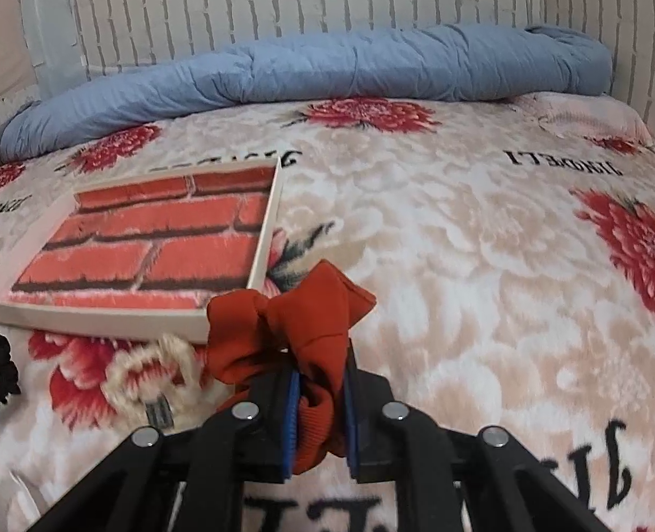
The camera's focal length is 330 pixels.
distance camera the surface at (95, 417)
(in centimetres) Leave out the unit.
16.6
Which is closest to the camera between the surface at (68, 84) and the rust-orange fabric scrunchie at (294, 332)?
rust-orange fabric scrunchie at (294, 332)
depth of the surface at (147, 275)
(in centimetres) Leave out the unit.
26.9
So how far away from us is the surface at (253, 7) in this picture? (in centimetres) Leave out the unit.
84.9
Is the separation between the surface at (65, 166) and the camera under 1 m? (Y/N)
Y
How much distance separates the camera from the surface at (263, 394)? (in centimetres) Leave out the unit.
8.4
